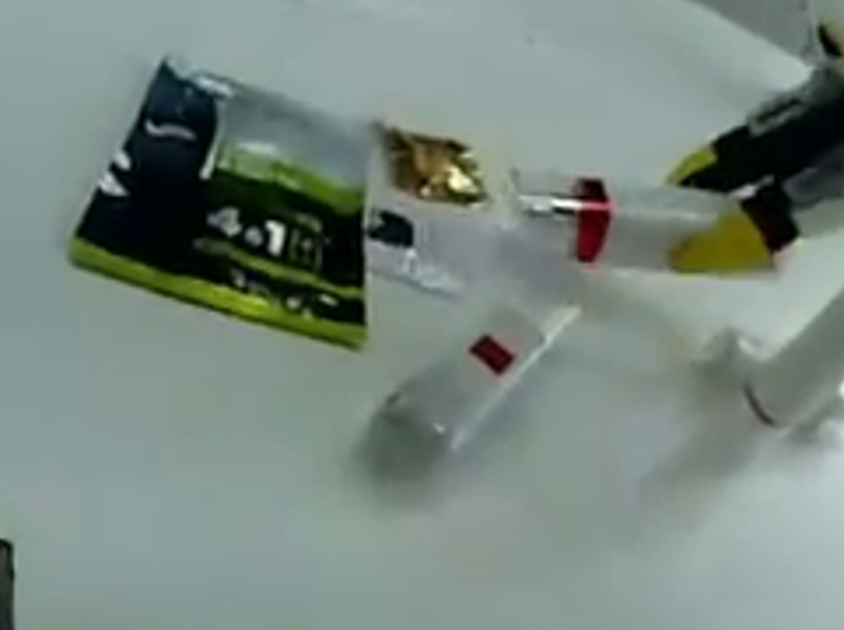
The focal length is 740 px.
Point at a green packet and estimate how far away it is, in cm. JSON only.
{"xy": [232, 201], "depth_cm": 30.4}
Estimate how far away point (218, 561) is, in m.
0.187
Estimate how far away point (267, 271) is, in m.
0.285
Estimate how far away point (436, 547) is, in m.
0.226
